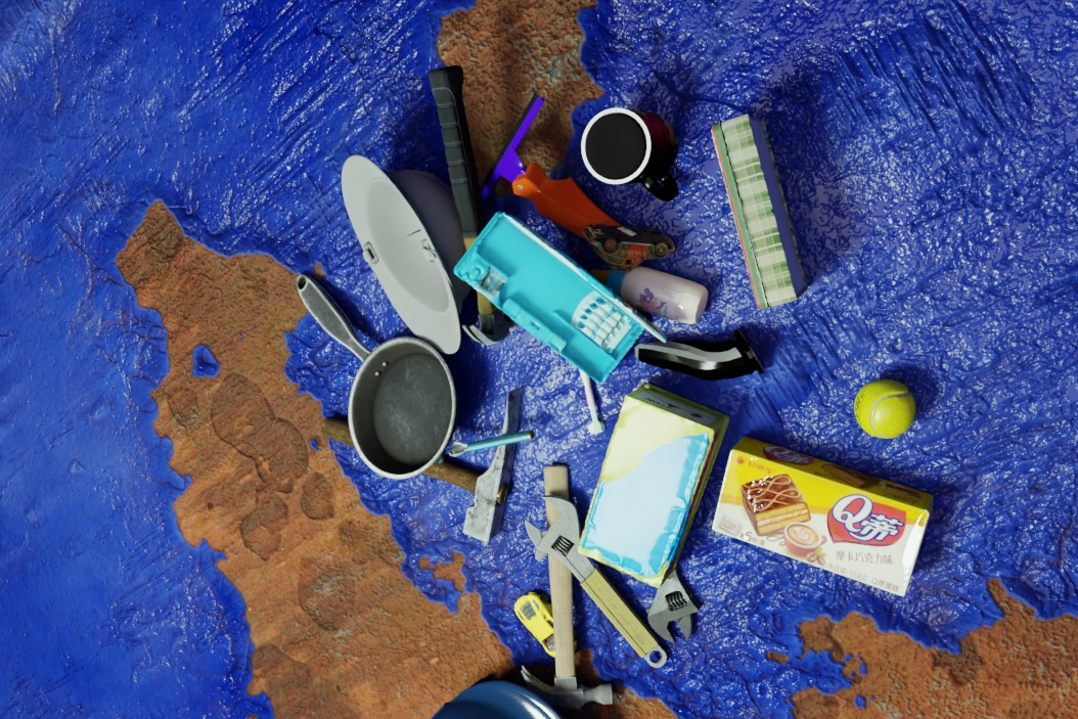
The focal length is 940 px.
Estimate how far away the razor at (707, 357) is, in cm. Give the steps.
Edges: (640, 361), (750, 346)
True size parallel to the image plane ~ 13.3 cm
Size in the image = sqrt((750 - 640)**2 + (361 - 346)**2) = 111 px
Depth = focal length * true size / size in the image = 940 * 13.3 / 111 = 112.6 cm
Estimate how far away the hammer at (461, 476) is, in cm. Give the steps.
Edges: (322, 426), (518, 425)
True size parallel to the image plane ~ 27.2 cm
Size in the image = sqrt((518 - 322)**2 + (426 - 425)**2) = 196 px
Depth = focal length * true size / size in the image = 940 * 27.2 / 196 = 130.4 cm
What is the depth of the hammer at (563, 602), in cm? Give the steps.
Edges: (546, 465), (594, 702)
True size parallel to the image plane ~ 32.2 cm
Size in the image = sqrt((594 - 546)**2 + (702 - 465)**2) = 242 px
Depth = focal length * true size / size in the image = 940 * 32.2 / 242 = 125.1 cm
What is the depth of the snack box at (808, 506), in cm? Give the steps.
Edges: (722, 482), (919, 546)
True size parallel to the image plane ~ 24.2 cm
Size in the image = sqrt((919 - 722)**2 + (546 - 482)**2) = 207 px
Depth = focal length * true size / size in the image = 940 * 24.2 / 207 = 109.9 cm
